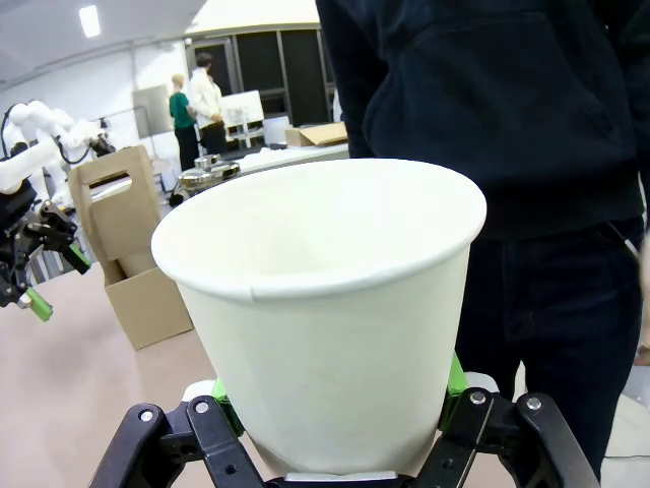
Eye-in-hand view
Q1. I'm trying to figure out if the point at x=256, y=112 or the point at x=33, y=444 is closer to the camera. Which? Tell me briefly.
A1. Looks like the point at x=33, y=444.

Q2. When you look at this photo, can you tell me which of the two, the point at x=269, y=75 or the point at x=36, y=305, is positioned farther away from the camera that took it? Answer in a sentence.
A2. I think the point at x=269, y=75.

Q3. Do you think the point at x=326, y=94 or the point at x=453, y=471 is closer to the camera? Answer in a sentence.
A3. The point at x=453, y=471 is nearer.

